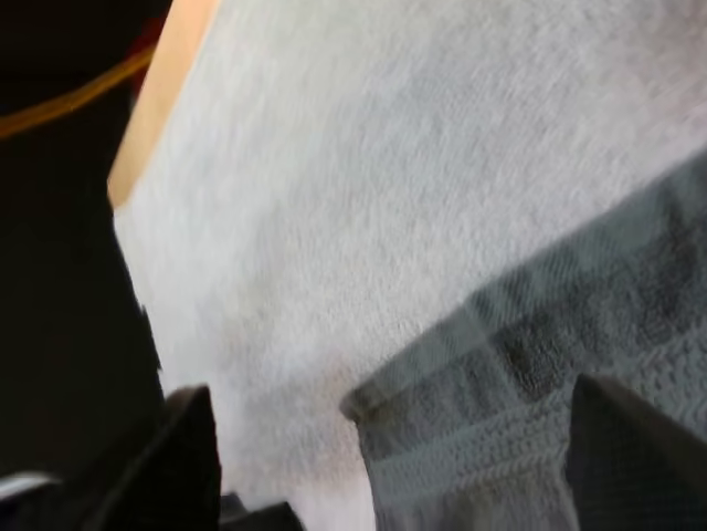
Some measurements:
Query: camera distance: the point at x=390, y=176 less than the point at x=81, y=382? Reply YES or NO.
Result: YES
Query: camera distance: the point at x=275, y=355 less than the point at x=608, y=211? Reply YES or NO.
Result: NO
Query: camera distance: the point at x=281, y=202 less than the point at x=548, y=178? Reply YES or NO.
Result: NO
